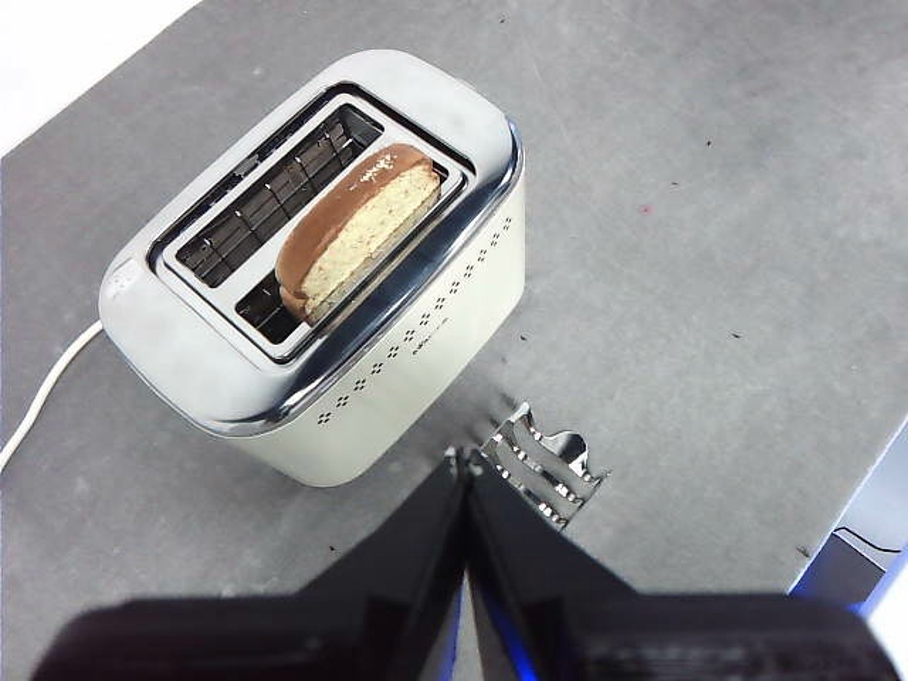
[request] From this photo, how wide is the toaster at 317,397? Round it.
[reply] 25 cm
[request] Estimate the distance from the camera to the toaster at 317,397. Round it.
[reply] 34 cm
